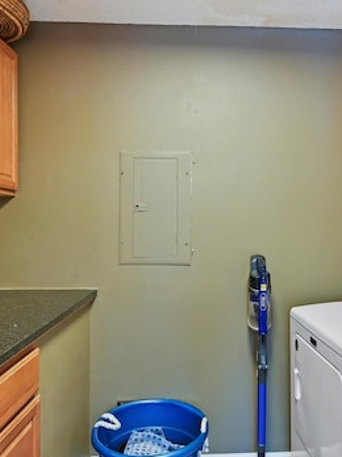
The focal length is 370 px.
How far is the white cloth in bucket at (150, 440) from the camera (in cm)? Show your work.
Edges: (125, 445), (184, 445)
Real size ~ 26.8 cm
Size in pixels = 184 - 125 = 59 px
Depth = focal length * real size / size in pixels = 370 * 26.8 / 59 = 168.1 cm
